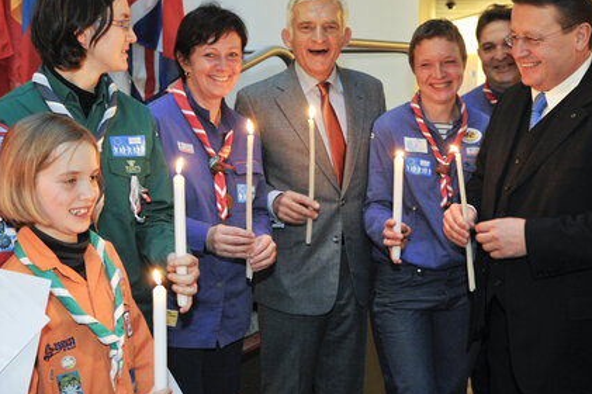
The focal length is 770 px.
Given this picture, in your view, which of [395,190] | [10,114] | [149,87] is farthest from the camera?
[149,87]

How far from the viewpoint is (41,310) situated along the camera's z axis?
1.59 meters

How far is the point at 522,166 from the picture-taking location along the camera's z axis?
8.51 ft

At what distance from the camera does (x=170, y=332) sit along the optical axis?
2.65m

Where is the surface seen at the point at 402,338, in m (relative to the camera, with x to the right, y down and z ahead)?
(0.42, 0.55, 3.07)

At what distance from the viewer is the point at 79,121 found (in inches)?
90.7

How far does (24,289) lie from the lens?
5.18 ft

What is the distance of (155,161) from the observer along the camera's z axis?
2.50 m

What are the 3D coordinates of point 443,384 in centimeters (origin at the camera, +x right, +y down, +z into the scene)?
(58, 75, 313)

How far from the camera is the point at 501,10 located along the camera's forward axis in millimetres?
4039

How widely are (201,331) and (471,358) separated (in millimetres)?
1261

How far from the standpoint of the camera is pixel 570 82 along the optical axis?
8.38 feet

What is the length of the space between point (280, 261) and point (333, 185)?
0.39 m

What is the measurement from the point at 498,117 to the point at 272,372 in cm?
138

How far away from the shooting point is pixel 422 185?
310 cm

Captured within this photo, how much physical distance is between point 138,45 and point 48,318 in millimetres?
2748

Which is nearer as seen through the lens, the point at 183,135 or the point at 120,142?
the point at 120,142

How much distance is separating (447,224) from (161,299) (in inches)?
60.1

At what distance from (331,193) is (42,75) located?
1.36 metres

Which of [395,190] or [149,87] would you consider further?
[149,87]

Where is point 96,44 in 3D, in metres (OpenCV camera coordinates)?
(-0.60, -0.46, 2.27)

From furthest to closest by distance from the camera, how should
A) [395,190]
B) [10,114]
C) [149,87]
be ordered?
[149,87] > [395,190] > [10,114]
